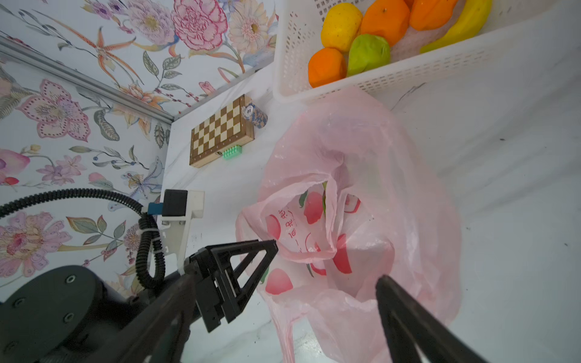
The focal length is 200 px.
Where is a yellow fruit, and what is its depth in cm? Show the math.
Location: (342, 24)
Edges: (324, 21), (357, 32)
Apparent size = sqrt((357 - 324)^2 + (32 - 21)^2) = 35 px
True size ≈ 6.3 cm
Depth = focal length * true size / apparent size = 200 * 6.3 / 35 = 36.0 cm
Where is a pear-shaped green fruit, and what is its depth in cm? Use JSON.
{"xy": [370, 47], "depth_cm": 31.4}
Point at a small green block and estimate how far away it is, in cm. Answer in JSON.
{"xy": [234, 150], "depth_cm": 53.2}
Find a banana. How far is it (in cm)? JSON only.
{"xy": [473, 18], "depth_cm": 27.6}
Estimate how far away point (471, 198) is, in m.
0.265
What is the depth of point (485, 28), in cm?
29.2
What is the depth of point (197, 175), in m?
0.634
